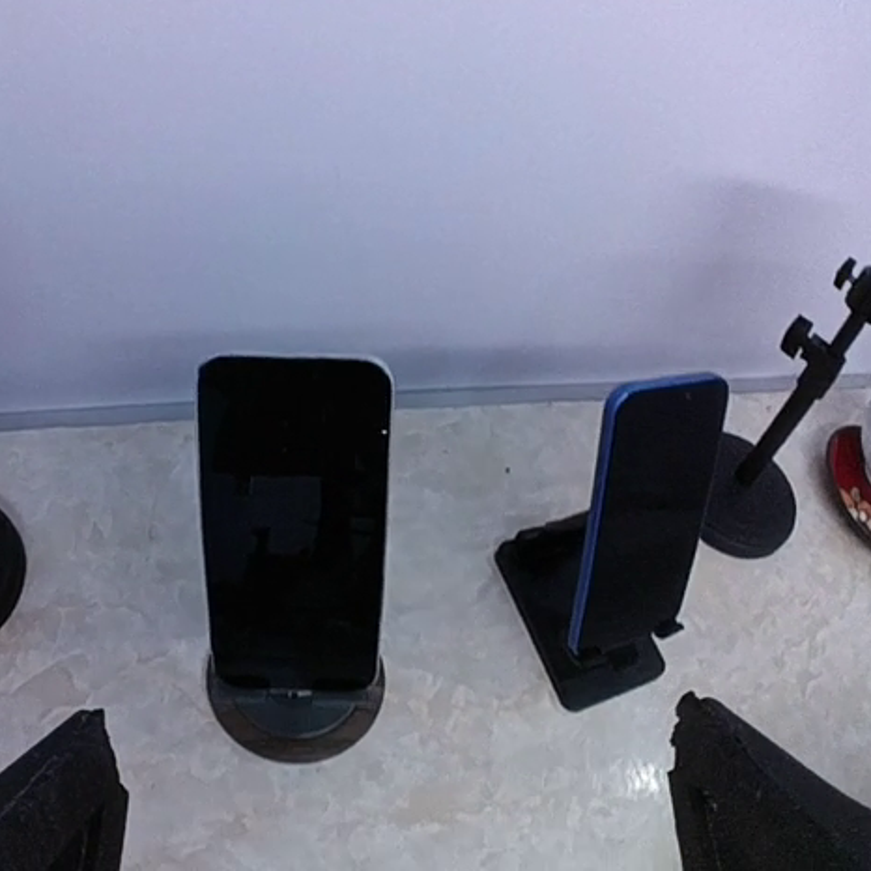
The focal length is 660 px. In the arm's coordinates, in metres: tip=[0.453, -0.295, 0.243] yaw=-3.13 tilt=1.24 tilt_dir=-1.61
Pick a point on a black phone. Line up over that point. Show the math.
Black phone: pixel (292, 427)
Where the gripper would land: below the picture
Offset right in the picture: about -0.024 m
Offset up in the picture: about 0.132 m
Picture right, in the arm's axes = (cos(yaw), sin(yaw)) = (cos(-3.13), sin(-3.13)) = (-1.000, -0.012)
Picture up, in the arm's axes = (-sin(yaw), cos(yaw)) = (0.012, -1.000)
Move = offset right * picture right + offset up * picture up = -0.024 * (-1.000, -0.012) + 0.132 * (0.012, -1.000) = (0.026, -0.132) m
Goal = tip + move = (0.453, -0.295) + (0.026, -0.132) = (0.479, -0.427) m
Length of the move = sqrt(0.026^2 + (-0.132)^2) = 0.135 m
Lined up before moving (within 0.02 m)? 0.135 >= 0.02, so no
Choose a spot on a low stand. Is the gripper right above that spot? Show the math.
Low stand: pixel (541, 561)
Where the gripper would land: below the picture
Offset right in the picture: about 0.125 m
Offset up in the picture: about 0.185 m
Picture right, in the arm's axes = (cos(yaw), sin(yaw)) = (cos(-3.13), sin(-3.13)) = (-1.000, -0.012)
Picture up, in the arm's axes = (-sin(yaw), cos(yaw)) = (0.012, -1.000)
Move = offset right * picture right + offset up * picture up = 0.125 * (-1.000, -0.012) + 0.185 * (0.012, -1.000) = (-0.123, -0.186) m
Goal = tip + move = (0.453, -0.295) + (-0.123, -0.186) = (0.330, -0.481) m
Length of the move = sqrt((-0.123)^2 + (-0.186)^2) = 0.223 m
Lined up (within 0.02 m)? 0.223 >= 0.02, so no
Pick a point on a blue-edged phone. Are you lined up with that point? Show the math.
Blue-edged phone: pixel (660, 427)
Where the gripper would land: below the picture
Offset right in the picture: about 0.130 m
Offset up in the picture: about 0.158 m
Picture right, in the arm's axes = (cos(yaw), sin(yaw)) = (cos(-3.13), sin(-3.13)) = (-1.000, -0.012)
Picture up, in the arm's axes = (-sin(yaw), cos(yaw)) = (0.012, -1.000)
Move = offset right * picture right + offset up * picture up = 0.130 * (-1.000, -0.012) + 0.158 * (0.012, -1.000) = (-0.128, -0.160) m
Goal = tip + move = (0.453, -0.295) + (-0.128, -0.160) = (0.325, -0.455) m
Length of the move = sqrt((-0.128)^2 + (-0.160)^2) = 0.205 m
Lined up (within 0.02 m)? 0.205 >= 0.02, so no
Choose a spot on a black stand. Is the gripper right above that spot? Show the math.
Black stand: pixel (752, 501)
Where the gripper would land: below the picture
Offset right in the picture: about 0.299 m
Offset up in the picture: about 0.230 m
Picture right, in the arm's axes = (cos(yaw), sin(yaw)) = (cos(-3.13), sin(-3.13)) = (-1.000, -0.012)
Picture up, in the arm's axes = (-sin(yaw), cos(yaw)) = (0.012, -1.000)
Move = offset right * picture right + offset up * picture up = 0.299 * (-1.000, -0.012) + 0.230 * (0.012, -1.000) = (-0.296, -0.234) m
Goal = tip + move = (0.453, -0.295) + (-0.296, -0.234) = (0.157, -0.529) m
Length of the move = sqrt((-0.296)^2 + (-0.234)^2) = 0.377 m
Lined up (within 0.02 m)? 0.377 >= 0.02, so no
